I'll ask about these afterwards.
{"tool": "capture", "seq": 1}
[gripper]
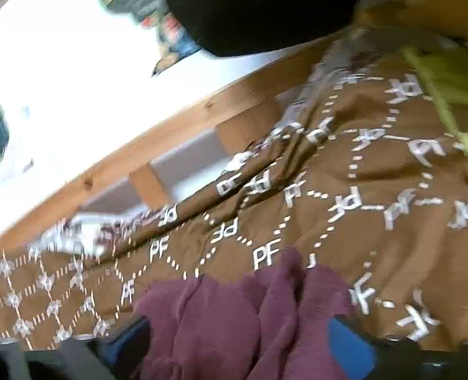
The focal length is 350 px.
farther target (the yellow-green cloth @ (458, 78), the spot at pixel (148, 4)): the spot at pixel (148, 4)
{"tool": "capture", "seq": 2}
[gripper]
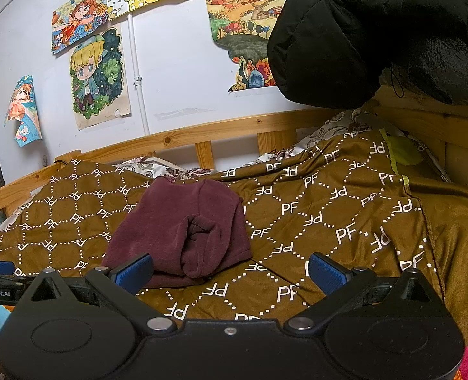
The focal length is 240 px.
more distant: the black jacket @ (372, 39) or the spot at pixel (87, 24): the spot at pixel (87, 24)
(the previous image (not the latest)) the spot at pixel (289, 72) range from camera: 58.4 centimetres
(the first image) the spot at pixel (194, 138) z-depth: 63.5 centimetres
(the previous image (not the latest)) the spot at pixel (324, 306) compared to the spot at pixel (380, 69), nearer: the spot at pixel (324, 306)
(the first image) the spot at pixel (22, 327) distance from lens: 49.6 centimetres
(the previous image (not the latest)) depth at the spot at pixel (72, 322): 47.7 centimetres
